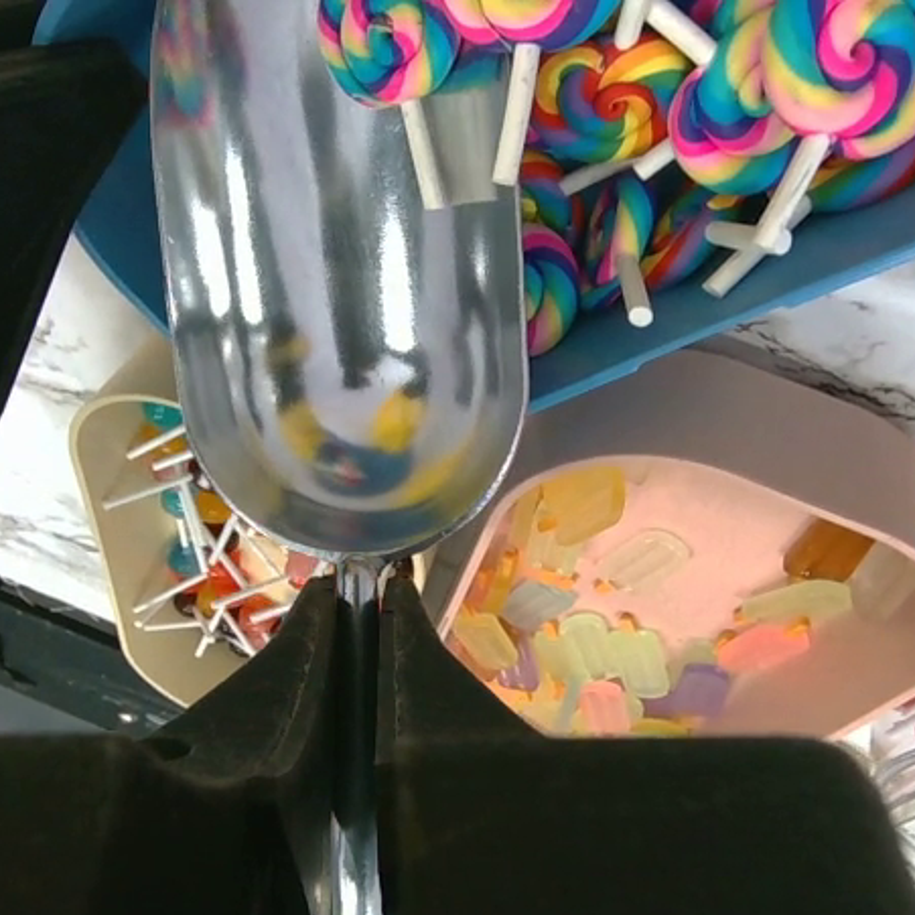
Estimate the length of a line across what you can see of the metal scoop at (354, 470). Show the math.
Physical size: about 5.1 cm
Edges: (214, 484), (509, 456)
Size in the image = sqrt((509 - 214)^2 + (484 - 456)^2) = 296 px
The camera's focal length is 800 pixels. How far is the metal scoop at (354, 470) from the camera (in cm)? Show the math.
Depth = focal length * physical size / size in the image = 800 * 5.1 / 296 = 13.8 cm
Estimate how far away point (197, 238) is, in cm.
13.8
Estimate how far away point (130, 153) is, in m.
0.16
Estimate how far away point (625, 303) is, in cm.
13.5
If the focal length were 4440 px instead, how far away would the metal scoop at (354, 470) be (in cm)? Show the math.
Depth = focal length * physical size / size in the image = 4440 * 5.1 / 296 = 76.5 cm
